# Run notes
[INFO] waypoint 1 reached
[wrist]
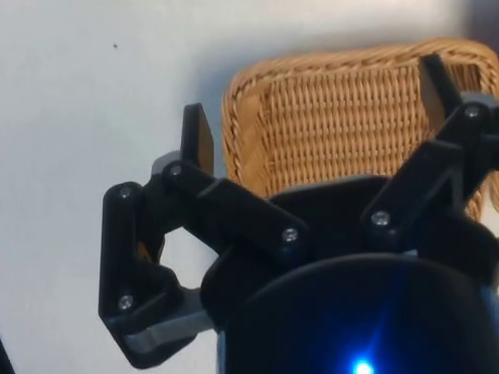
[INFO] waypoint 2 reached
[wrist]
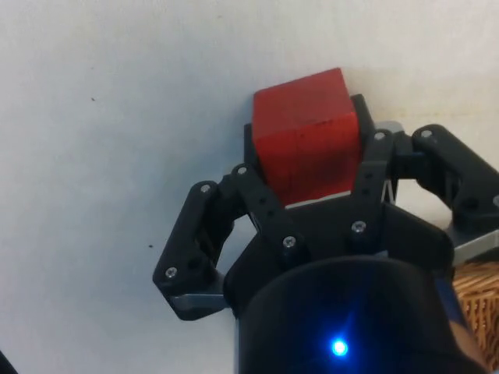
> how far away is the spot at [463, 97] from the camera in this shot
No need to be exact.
26 cm
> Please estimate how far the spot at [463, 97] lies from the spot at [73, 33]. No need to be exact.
21 cm
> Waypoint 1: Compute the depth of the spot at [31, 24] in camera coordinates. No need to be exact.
44 cm
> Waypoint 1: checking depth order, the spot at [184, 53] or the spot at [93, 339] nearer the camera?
the spot at [184, 53]
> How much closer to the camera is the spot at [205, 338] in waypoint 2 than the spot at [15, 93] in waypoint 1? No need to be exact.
7 cm
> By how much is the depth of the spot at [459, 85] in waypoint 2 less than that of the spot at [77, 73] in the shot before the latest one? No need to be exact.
21 cm
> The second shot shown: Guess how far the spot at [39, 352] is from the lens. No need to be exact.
42 cm
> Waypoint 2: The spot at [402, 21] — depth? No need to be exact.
24 cm
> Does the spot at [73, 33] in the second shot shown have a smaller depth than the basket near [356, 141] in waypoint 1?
yep
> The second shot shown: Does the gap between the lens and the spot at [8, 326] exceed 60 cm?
nope
